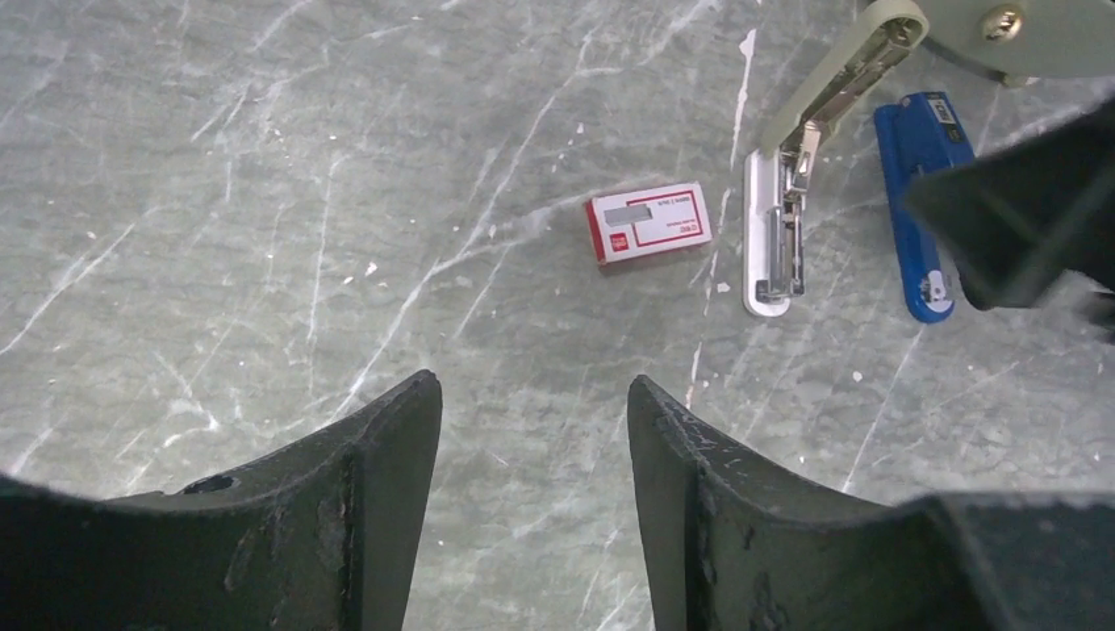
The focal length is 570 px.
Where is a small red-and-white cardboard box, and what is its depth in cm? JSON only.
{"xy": [644, 222], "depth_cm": 32.2}
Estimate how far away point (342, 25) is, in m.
0.302
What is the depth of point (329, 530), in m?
0.076
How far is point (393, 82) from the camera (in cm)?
30.7
